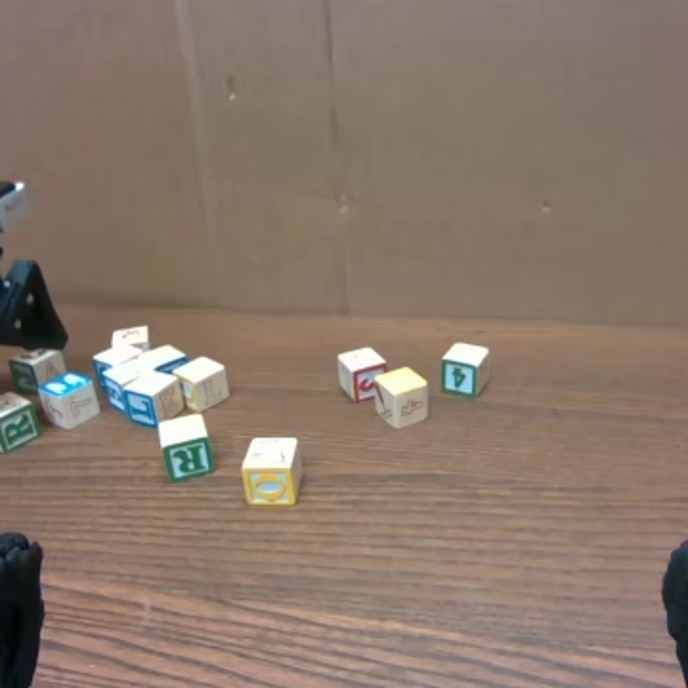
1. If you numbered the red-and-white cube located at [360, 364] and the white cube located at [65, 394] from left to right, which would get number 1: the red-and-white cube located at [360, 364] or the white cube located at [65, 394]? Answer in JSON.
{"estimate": "the white cube"}
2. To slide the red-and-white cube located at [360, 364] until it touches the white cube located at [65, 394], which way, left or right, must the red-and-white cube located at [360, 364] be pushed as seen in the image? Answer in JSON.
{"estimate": "left"}
